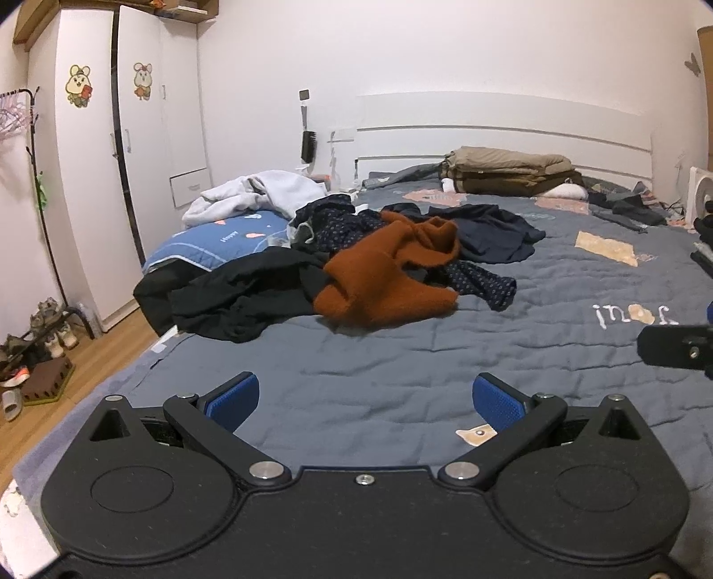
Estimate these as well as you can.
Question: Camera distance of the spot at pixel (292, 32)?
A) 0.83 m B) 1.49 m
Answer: B)

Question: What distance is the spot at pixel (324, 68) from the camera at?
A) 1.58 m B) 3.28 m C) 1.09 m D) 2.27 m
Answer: A)

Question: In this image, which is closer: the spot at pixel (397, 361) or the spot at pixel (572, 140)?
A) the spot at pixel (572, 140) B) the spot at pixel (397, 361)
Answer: B)

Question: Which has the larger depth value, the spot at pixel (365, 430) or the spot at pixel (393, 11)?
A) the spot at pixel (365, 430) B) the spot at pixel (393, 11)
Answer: B)

